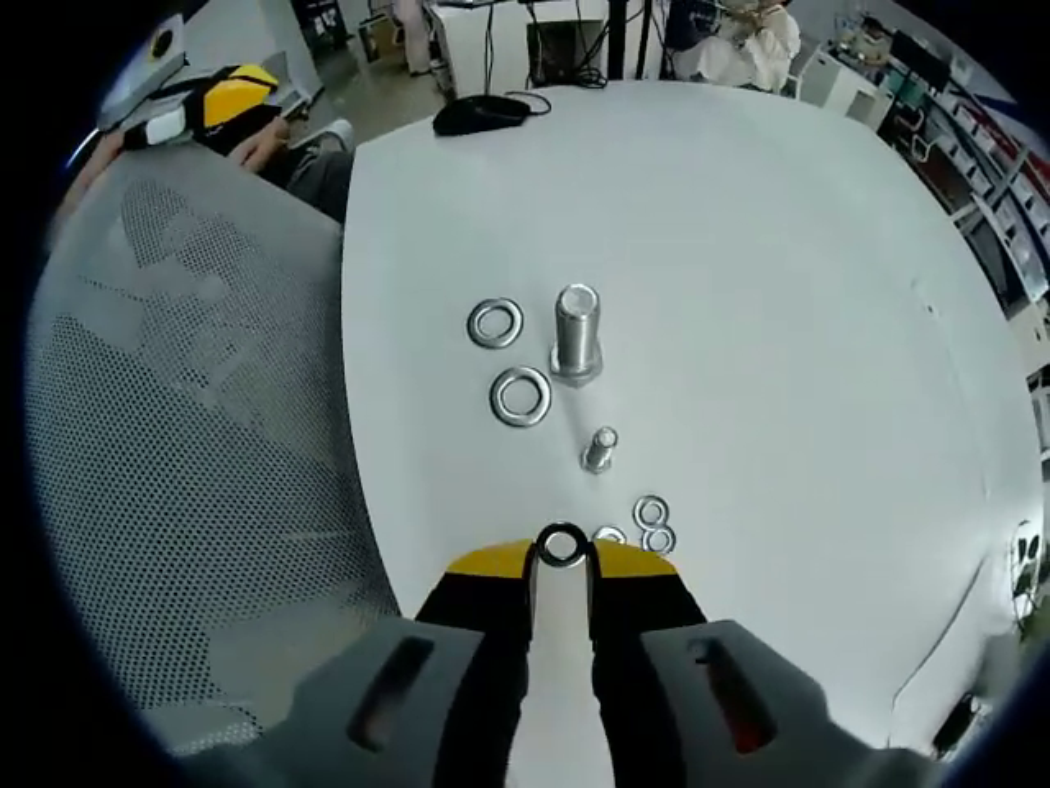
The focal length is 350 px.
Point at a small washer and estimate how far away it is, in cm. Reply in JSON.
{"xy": [561, 545], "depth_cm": 14.0}
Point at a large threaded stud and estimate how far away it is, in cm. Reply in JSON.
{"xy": [575, 332], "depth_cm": 15.4}
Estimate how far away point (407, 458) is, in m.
0.197
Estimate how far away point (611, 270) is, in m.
0.232
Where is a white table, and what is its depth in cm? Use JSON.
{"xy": [788, 263], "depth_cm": 23.2}
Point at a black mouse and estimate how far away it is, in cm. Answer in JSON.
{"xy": [481, 112], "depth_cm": 28.5}
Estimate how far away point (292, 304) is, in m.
0.216
